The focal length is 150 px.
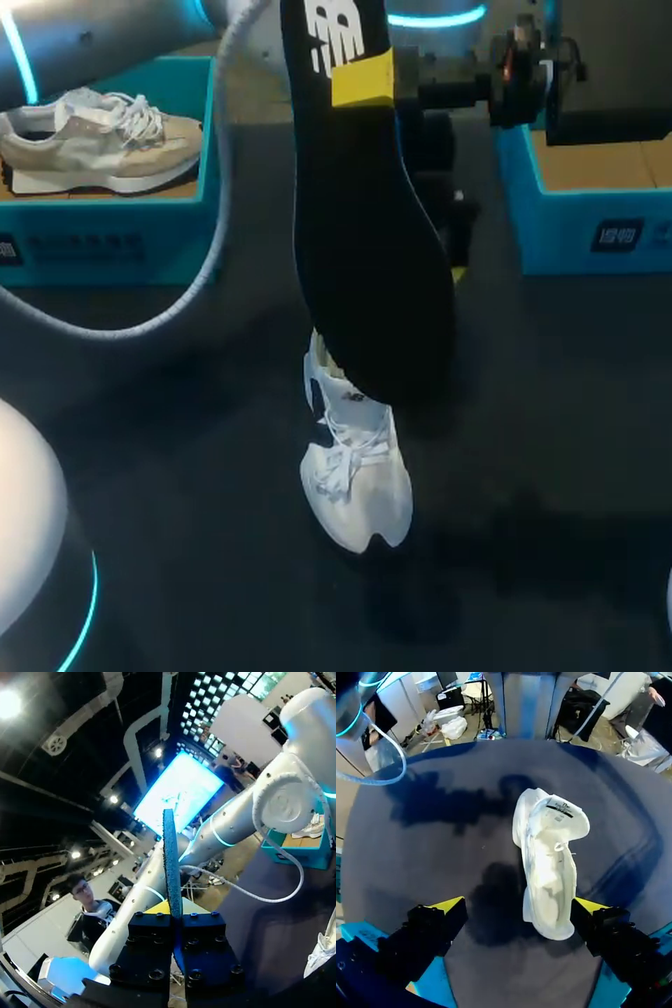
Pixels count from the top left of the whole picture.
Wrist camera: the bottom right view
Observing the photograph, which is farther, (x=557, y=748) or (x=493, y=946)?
(x=557, y=748)

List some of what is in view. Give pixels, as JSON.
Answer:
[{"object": "longer ragged shadow band", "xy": [459, 805]}]

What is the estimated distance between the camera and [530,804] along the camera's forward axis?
27.0 centimetres

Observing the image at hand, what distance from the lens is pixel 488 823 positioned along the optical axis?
13.18 inches

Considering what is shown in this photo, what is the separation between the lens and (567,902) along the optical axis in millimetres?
207

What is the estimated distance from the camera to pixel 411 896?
307 mm

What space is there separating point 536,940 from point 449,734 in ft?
7.005

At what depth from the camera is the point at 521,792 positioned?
34.9cm

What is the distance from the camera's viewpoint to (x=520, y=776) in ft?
1.189

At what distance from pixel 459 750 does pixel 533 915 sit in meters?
0.502

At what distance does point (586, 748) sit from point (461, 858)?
0.525 metres

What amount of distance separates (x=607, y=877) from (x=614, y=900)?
0.214 feet

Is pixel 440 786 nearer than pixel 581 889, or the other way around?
pixel 581 889

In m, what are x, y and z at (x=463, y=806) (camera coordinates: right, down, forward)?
(-0.102, -0.082, 0.352)

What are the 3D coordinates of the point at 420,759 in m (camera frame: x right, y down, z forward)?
(-0.317, -0.294, 0.426)

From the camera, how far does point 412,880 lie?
1.039ft

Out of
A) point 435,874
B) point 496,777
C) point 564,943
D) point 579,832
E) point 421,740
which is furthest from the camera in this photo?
point 421,740

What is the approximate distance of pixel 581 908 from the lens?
3.09 inches
